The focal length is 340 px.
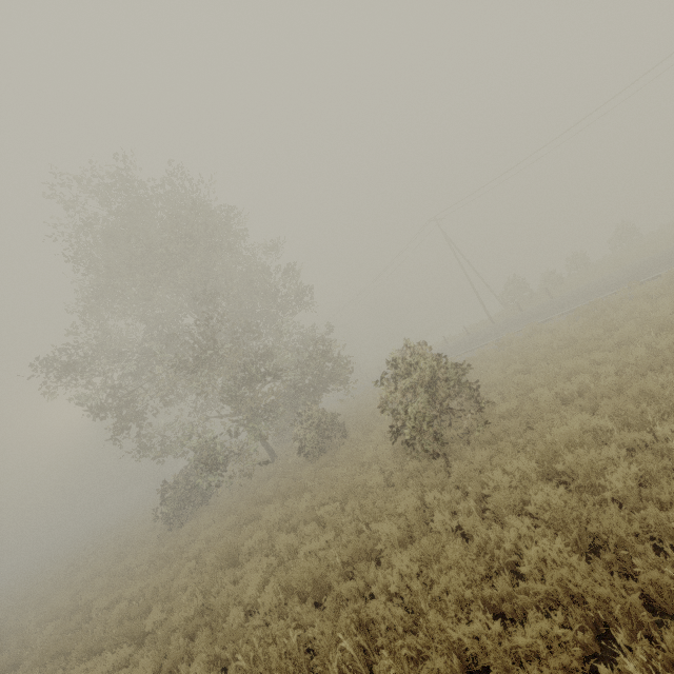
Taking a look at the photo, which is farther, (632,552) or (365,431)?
(365,431)

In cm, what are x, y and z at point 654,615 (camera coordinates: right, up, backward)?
(333, -293, -354)

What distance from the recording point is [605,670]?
315 centimetres

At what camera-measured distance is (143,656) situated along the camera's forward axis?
25.1 feet

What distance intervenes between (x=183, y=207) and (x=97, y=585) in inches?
727

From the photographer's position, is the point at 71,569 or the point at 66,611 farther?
the point at 71,569

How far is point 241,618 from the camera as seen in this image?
6906mm

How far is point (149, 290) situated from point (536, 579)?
20.7 metres

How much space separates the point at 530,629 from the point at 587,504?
7.53 feet

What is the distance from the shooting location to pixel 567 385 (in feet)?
29.3

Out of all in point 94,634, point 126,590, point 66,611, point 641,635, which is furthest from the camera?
point 66,611

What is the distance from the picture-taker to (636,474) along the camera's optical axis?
5.00 meters

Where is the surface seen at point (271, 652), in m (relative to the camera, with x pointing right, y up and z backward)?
(-0.96, -4.58, -4.89)

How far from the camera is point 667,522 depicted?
13.3ft

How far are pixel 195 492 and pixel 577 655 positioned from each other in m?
19.2

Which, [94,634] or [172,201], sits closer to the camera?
[94,634]

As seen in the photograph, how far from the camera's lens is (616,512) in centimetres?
459

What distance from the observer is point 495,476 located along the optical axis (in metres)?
6.44

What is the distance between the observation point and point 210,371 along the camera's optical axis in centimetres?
1609

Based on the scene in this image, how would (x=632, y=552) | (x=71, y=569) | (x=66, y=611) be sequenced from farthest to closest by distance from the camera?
1. (x=71, y=569)
2. (x=66, y=611)
3. (x=632, y=552)

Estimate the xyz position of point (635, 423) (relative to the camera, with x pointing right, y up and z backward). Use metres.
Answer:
(5.51, -1.60, -6.21)

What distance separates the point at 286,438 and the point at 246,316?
1057 centimetres
